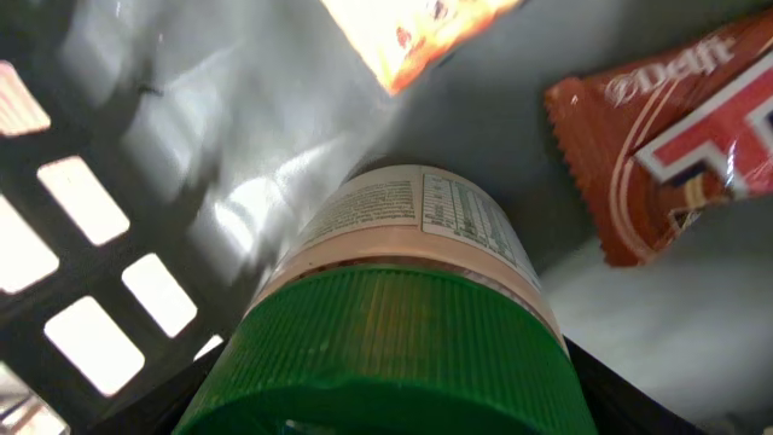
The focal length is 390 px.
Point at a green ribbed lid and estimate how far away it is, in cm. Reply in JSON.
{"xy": [384, 349], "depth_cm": 5.6}
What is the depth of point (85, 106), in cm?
12.0
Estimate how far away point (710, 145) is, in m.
0.086
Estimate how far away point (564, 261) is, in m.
0.124
